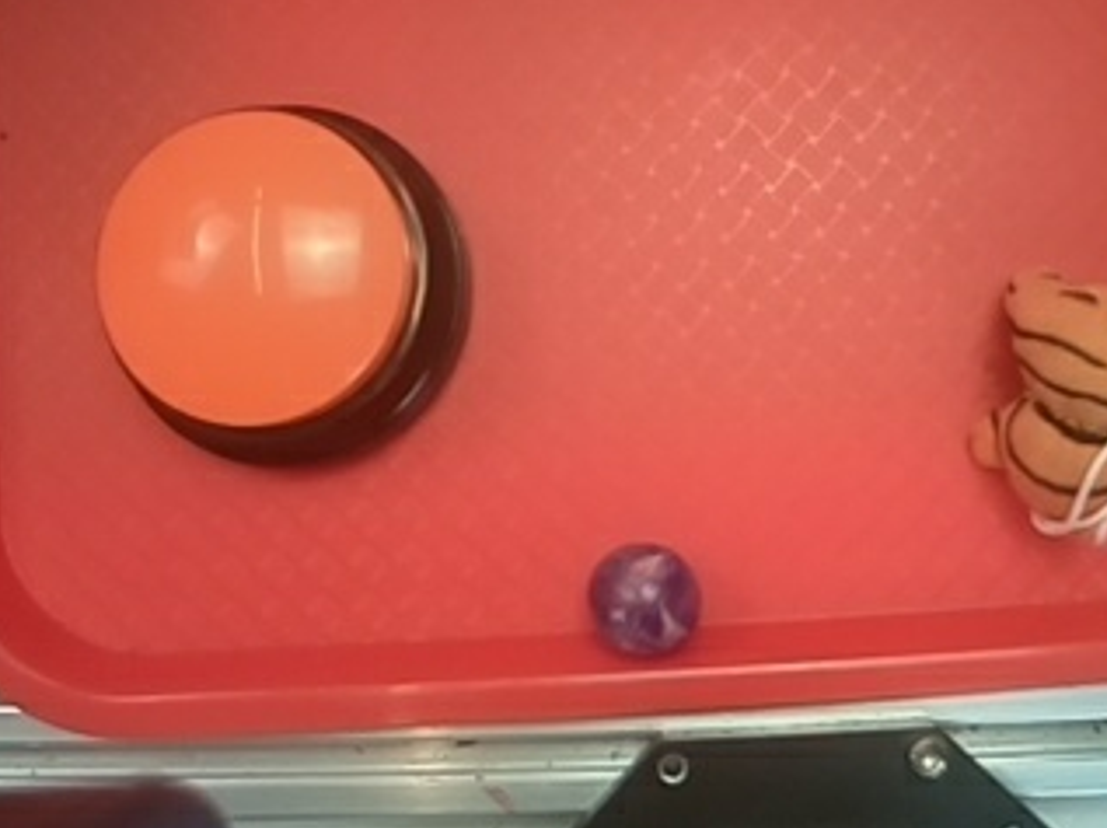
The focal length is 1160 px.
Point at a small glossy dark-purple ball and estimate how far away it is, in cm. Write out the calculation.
Location: (644, 599)
Endpoints: (588, 602), (700, 602)
Size in pixels = 700 - 588 = 112 px
Real size ≈ 2.6 cm
Distance = focal length · real size / size in pixels = 1160 · 2.6 / 112 = 26.9 cm
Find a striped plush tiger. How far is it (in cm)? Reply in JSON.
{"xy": [1098, 389], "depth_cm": 25.0}
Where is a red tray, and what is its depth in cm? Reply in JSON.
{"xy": [700, 5], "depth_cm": 28.4}
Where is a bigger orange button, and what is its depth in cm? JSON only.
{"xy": [270, 270], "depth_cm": 24.4}
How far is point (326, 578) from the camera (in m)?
0.277
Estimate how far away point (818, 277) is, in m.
0.282
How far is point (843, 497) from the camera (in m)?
0.280
